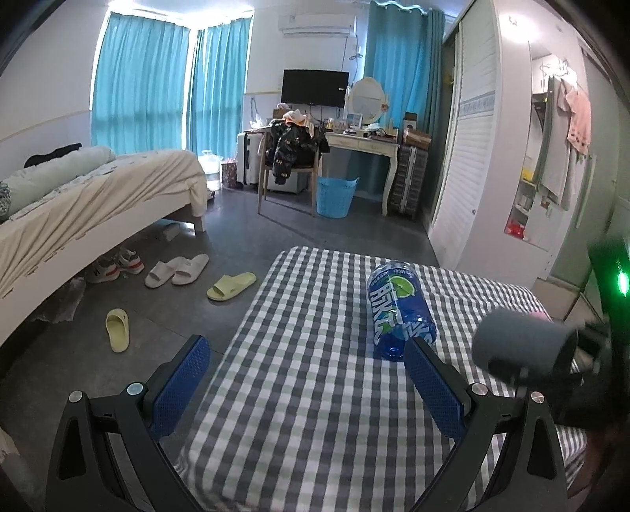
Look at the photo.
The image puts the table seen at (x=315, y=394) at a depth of 0.21 m.
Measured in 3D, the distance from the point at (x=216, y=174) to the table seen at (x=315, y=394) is 2.80 m.
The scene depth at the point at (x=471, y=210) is 1.05 m.
